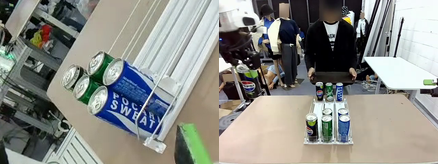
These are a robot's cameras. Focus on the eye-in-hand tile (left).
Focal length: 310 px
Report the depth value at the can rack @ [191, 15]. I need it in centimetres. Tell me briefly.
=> Seen from the camera, the can rack @ [191, 15] lies at a depth of 63.2 centimetres.
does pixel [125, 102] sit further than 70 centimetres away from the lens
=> No
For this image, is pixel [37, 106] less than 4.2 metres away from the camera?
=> Yes
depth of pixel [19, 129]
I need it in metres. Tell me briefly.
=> The camera is separated from pixel [19, 129] by 3.360 metres.
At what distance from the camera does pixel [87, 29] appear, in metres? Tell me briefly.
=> Pixel [87, 29] sits 1.108 metres from the camera.
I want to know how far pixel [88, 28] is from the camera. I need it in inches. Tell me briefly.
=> Relative to the camera, pixel [88, 28] sits at a depth of 43.7 inches.
